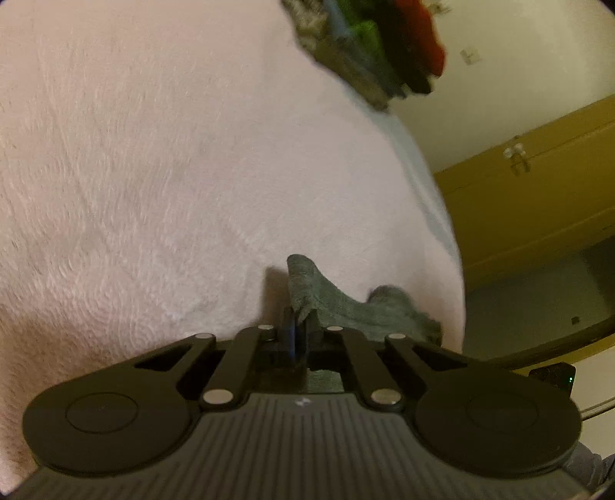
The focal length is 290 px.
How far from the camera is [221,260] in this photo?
6.38 inches

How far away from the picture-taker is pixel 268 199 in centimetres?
20.9

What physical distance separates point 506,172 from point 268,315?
56.73 inches

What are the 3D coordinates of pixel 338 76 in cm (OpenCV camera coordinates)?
(6.5, -31.8, 45.1)

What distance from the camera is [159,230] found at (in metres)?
0.138

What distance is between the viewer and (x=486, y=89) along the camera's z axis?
103.9 cm

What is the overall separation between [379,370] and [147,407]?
60 mm

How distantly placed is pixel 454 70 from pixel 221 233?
1468 millimetres

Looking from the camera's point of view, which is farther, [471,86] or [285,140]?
[471,86]

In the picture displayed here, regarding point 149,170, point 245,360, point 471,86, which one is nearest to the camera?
point 245,360

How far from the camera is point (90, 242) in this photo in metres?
0.107

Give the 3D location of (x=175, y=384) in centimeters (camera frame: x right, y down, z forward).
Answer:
(-3.2, 3.3, 6.2)

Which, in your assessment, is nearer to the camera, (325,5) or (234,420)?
(234,420)

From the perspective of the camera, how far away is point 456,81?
108.2 centimetres

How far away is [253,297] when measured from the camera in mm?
169

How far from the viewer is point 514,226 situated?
123.7 cm

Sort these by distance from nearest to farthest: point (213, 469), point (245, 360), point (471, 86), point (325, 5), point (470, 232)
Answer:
point (213, 469) → point (245, 360) → point (325, 5) → point (471, 86) → point (470, 232)

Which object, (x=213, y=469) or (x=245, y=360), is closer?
(x=213, y=469)

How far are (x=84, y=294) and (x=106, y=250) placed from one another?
2.4 cm

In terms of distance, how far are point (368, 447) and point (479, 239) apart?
1660 mm

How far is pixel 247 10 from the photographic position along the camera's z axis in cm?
29.0

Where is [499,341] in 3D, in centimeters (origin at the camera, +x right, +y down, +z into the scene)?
(138.7, 63.2, 161.1)

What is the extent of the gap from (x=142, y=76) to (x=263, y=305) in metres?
0.180
